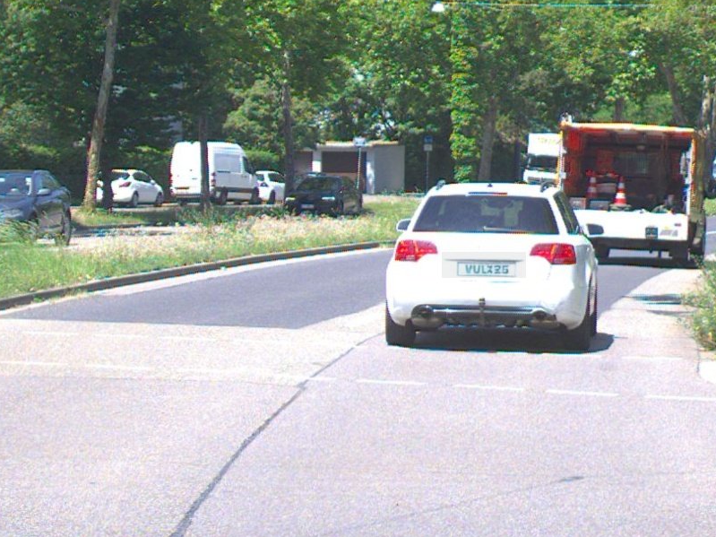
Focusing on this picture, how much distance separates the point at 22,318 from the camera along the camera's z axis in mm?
28257

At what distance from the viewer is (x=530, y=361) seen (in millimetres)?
24275

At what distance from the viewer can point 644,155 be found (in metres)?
53.2

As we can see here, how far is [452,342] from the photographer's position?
26.8 m

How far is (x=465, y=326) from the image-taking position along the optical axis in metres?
25.9

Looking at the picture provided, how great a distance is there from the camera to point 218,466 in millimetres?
15471

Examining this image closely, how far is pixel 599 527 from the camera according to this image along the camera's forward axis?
13217 millimetres
